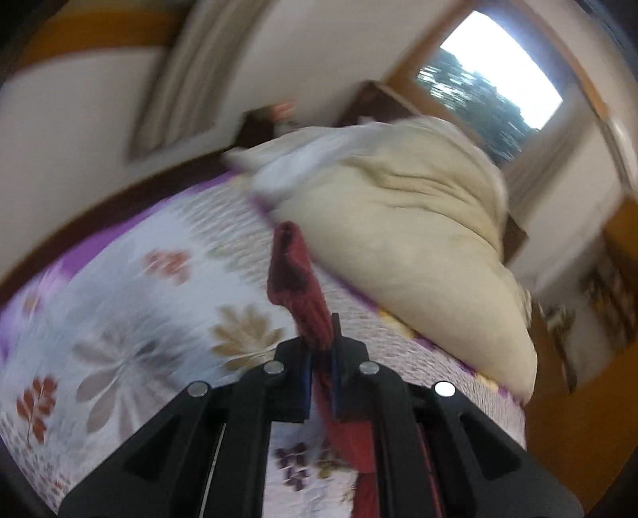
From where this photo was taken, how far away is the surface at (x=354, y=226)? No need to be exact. 0.59 m
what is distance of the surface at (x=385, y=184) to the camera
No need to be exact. 0.62 m
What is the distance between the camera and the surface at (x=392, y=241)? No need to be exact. 0.61 m
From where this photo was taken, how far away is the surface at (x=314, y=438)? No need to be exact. 0.34 m
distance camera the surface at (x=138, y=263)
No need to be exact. 0.31 m
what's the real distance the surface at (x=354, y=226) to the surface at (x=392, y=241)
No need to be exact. 0.11 m
